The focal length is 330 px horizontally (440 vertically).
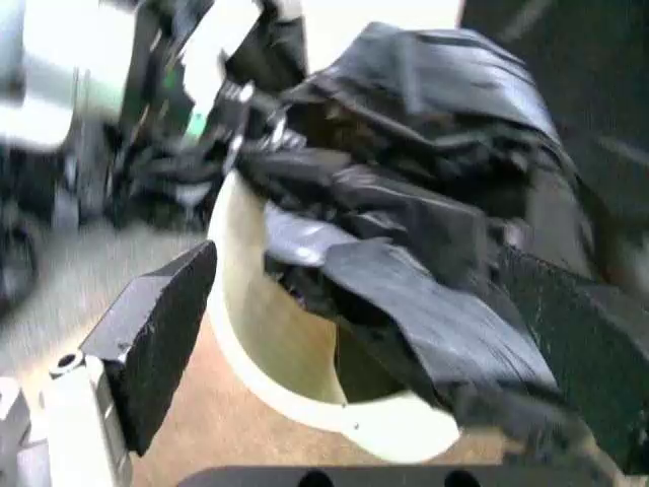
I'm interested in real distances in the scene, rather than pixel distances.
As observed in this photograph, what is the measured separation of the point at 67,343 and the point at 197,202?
0.356 metres

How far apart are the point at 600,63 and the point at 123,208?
0.944m

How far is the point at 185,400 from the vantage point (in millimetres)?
579

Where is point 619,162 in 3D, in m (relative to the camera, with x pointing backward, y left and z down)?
(-0.357, -0.328, -0.068)

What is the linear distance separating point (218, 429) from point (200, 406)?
0.169ft

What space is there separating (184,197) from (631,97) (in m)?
0.849

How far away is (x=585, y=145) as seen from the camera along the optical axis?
1.236ft

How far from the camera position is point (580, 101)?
36.9 cm

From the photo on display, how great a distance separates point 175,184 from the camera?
2.794 ft

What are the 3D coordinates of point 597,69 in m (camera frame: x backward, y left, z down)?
(-0.347, -0.296, -0.140)

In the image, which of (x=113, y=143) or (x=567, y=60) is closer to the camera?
(x=567, y=60)

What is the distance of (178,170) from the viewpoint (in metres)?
0.850

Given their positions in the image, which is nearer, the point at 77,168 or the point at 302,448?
the point at 302,448

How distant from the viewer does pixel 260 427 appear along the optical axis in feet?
1.777

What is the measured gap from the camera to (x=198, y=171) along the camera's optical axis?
0.846 m

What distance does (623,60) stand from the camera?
1.083 ft

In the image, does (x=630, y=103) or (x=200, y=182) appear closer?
(x=630, y=103)
